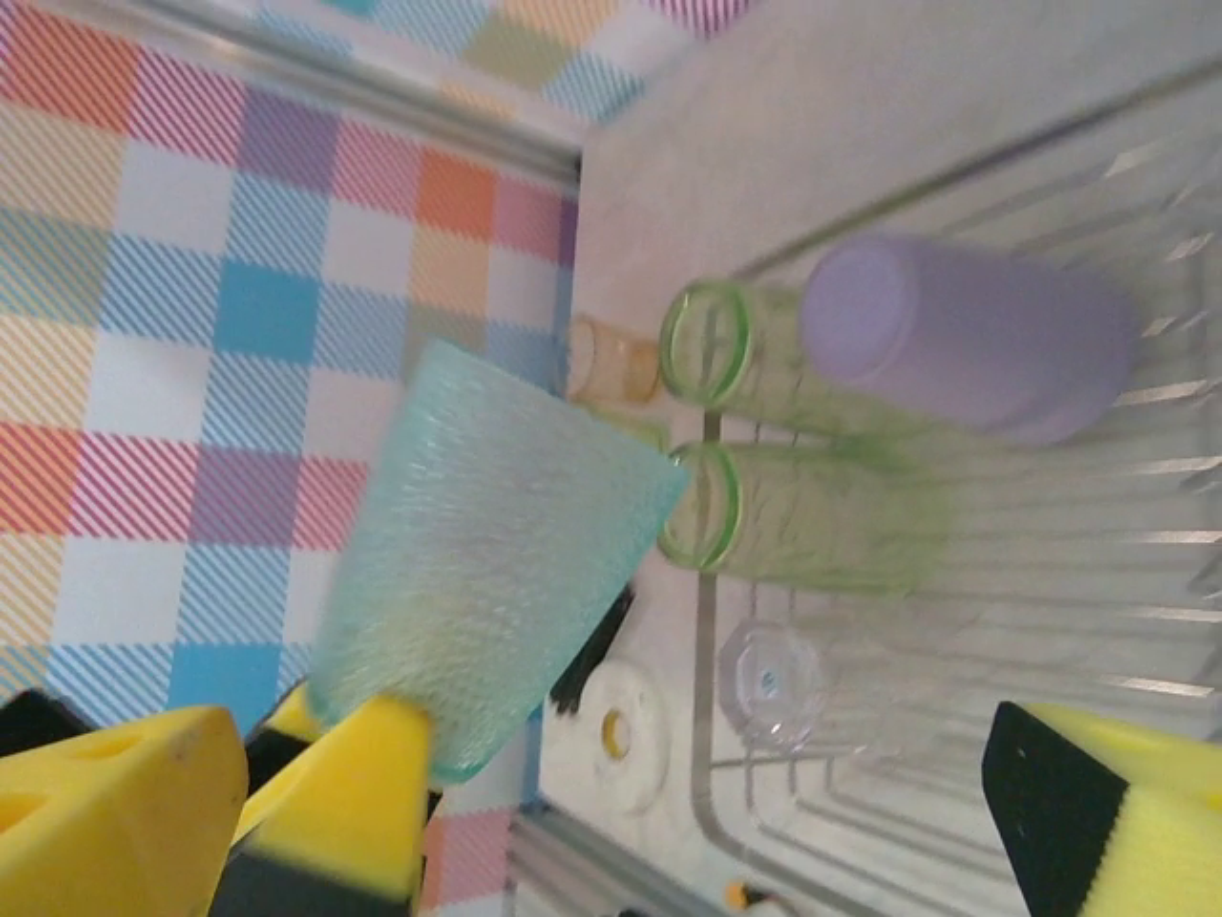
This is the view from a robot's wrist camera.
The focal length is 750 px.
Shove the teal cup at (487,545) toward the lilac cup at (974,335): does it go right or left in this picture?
right
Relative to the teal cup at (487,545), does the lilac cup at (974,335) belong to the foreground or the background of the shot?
the background
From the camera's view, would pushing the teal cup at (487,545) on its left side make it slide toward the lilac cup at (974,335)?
yes
